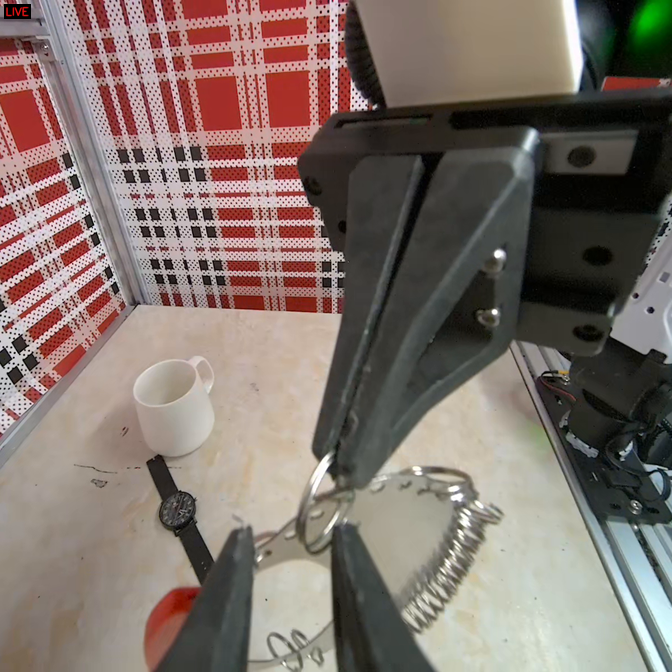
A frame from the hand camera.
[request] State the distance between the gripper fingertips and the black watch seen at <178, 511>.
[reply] 15.0 inches
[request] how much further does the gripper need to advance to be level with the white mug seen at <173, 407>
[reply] 11.9 inches
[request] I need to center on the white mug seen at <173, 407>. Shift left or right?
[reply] left
